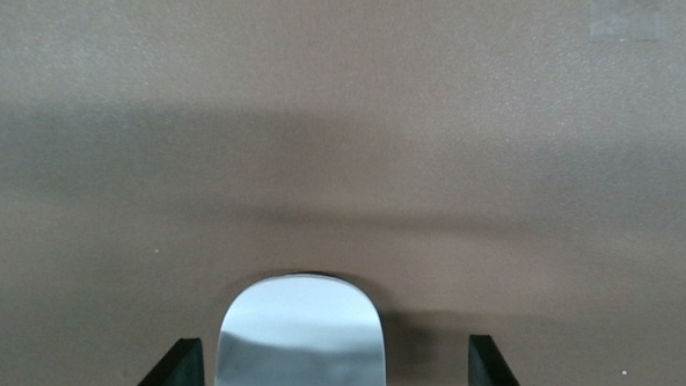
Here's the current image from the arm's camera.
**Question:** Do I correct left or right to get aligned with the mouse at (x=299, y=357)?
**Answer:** Pretty sure it's left.

